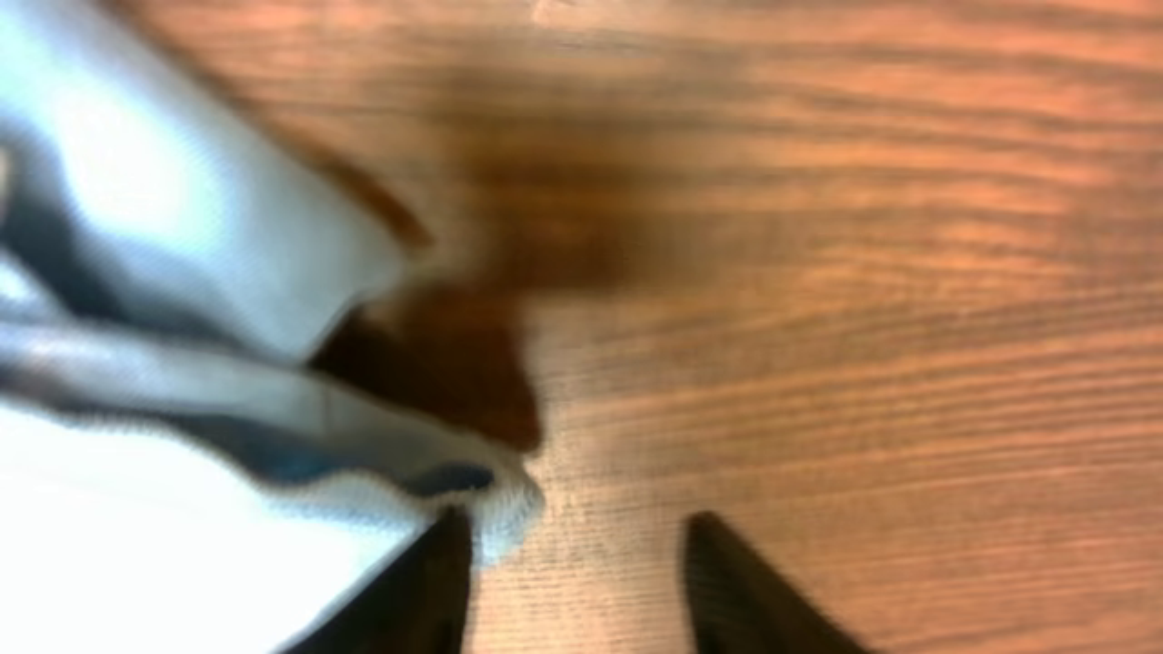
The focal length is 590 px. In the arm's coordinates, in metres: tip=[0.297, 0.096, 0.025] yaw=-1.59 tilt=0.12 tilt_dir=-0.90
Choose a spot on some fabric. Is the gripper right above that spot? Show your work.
Fabric: at (220, 487)
Where the gripper would land: (562, 435)
Gap right in the image: about -0.062 m
Gap up in the image: about 0.002 m
Image right, in the arm's axes = (cos(yaw), sin(yaw)) = (cos(-1.59), sin(-1.59)) = (-0.019, -1.000)
Image up, in the arm's axes = (-sin(yaw), cos(yaw)) = (1.000, -0.019)
Move = gap right * image right + gap up * image up = -0.062 * (-0.019, -1.000) + 0.002 * (1.000, -0.019) = (0.003, 0.062) m
Target = tip + move = (0.297, 0.096) + (0.003, 0.062) = (0.300, 0.158) m
Length of the move = sqrt(0.003^2 + 0.062^2) = 0.062 m
Lined up (within 0.02 m)? 0.062 >= 0.02, so no
